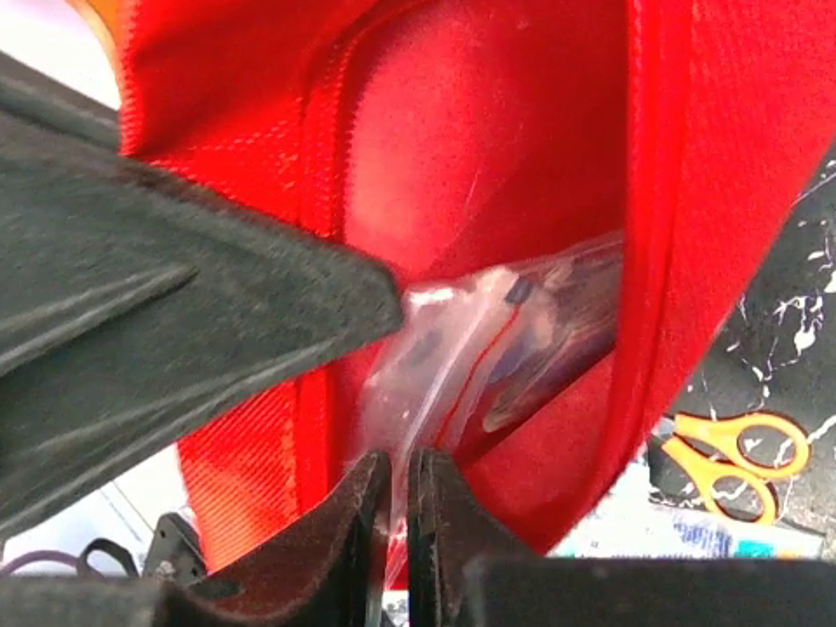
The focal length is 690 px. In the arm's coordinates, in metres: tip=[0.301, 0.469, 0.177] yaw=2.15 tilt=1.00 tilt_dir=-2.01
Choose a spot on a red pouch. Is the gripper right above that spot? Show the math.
Red pouch: pixel (457, 115)
Spot straight below the gripper: (399, 459)
Offset right in the picture ≈ 0.035 m
Offset up in the picture ≈ 0.061 m
Picture right, in the arm's axes = (cos(yaw), sin(yaw)) = (cos(2.15), sin(2.15)) = (-0.547, 0.837)
Picture up, in the arm's axes = (-sin(yaw), cos(yaw)) = (-0.837, -0.547)
Move = offset right × picture right + offset up × picture up = 0.035 × (-0.547, 0.837) + 0.061 × (-0.837, -0.547) = (-0.070, -0.004) m
Goal = tip + move = (0.301, 0.469) + (-0.070, -0.004) = (0.231, 0.465) m
Distance to move = √((-0.070)² + (-0.004)²) = 0.070 m
Lined up (within 0.02 m)? 0.070 ≥ 0.02, so no
